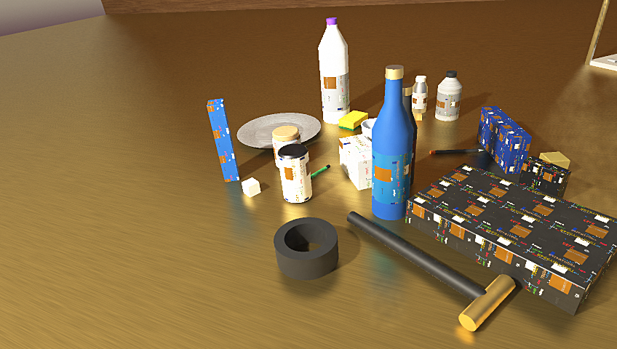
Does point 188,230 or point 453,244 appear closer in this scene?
point 453,244

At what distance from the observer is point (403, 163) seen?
0.68 m

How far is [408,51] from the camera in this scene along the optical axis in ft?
6.18

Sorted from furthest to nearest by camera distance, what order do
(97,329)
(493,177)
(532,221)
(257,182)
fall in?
(257,182), (493,177), (532,221), (97,329)

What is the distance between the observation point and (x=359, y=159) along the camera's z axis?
820mm

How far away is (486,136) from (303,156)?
19.93 inches

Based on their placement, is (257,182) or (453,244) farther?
(257,182)

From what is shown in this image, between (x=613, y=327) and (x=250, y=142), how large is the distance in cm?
89.2

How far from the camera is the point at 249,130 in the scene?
117.8 cm

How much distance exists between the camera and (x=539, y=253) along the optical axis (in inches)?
22.22

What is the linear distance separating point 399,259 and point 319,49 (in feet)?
2.28

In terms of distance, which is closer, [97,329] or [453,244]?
[97,329]

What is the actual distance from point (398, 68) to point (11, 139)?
1409 millimetres

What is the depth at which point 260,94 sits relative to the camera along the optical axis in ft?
4.94

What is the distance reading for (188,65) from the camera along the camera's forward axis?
2.06 meters

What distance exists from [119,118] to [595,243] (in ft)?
4.85

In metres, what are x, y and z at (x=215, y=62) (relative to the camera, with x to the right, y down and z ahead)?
(-0.519, -0.629, 2.061)

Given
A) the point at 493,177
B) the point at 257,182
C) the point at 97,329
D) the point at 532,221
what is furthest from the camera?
the point at 257,182

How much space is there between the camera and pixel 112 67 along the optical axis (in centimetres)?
216.3

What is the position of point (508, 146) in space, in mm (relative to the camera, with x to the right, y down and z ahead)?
(454, -64, 838)

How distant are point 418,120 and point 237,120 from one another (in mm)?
609

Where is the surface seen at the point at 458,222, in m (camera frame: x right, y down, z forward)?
(0.260, 0.084, 0.641)

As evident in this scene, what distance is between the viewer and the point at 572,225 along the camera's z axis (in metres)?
0.61
